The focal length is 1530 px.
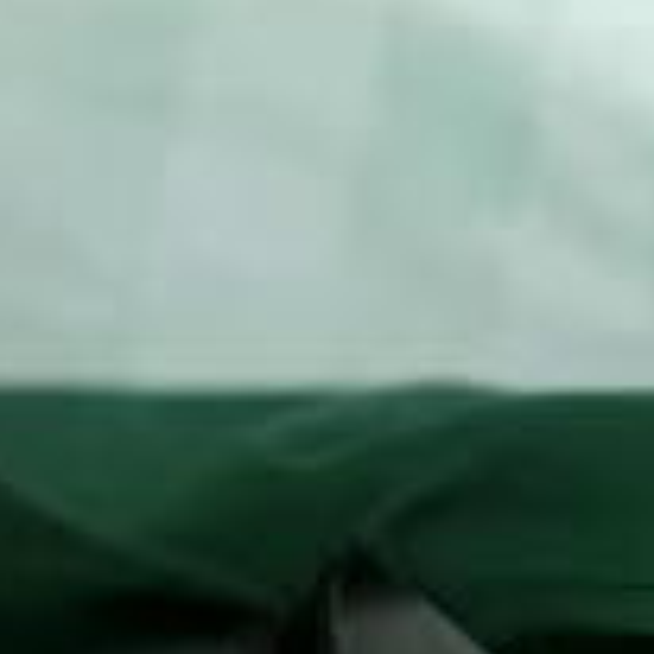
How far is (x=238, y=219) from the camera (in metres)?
0.28

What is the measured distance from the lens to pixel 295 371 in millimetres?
291

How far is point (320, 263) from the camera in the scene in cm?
29.4

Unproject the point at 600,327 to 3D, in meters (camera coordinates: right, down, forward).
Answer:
(0.058, 0.000, 0.325)

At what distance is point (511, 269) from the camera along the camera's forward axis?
0.31 m

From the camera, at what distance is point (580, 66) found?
1.051ft

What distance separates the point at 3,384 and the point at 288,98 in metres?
0.08

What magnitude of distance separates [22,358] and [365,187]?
7.5 centimetres

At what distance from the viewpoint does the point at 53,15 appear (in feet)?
0.88

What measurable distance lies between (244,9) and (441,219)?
57 mm

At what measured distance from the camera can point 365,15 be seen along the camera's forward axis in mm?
296

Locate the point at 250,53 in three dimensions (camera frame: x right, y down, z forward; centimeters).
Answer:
(-1.4, -5.1, 28.6)

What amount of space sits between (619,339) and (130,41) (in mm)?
124

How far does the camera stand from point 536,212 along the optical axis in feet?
1.04

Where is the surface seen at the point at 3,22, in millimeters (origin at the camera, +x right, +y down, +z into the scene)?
(-56, -53, 264)

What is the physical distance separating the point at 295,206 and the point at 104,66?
0.147 feet

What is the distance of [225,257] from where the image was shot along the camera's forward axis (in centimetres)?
28.5

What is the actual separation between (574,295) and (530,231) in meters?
0.02
